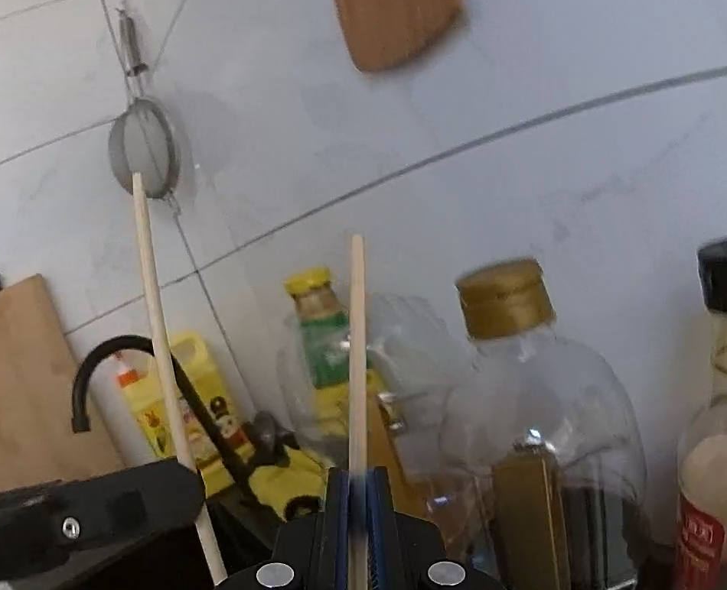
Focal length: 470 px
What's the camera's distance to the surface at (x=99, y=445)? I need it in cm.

59.0 centimeters

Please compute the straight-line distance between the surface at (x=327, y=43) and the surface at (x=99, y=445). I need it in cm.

60.8 centimeters

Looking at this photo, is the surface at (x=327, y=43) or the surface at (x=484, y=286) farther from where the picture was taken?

the surface at (x=327, y=43)

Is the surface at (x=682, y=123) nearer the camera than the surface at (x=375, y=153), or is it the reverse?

the surface at (x=682, y=123)

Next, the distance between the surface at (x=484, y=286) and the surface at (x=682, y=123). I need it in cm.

12.3 centimeters

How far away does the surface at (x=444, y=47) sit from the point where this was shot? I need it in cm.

24.2 centimeters

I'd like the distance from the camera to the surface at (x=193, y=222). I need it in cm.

65.3 centimeters

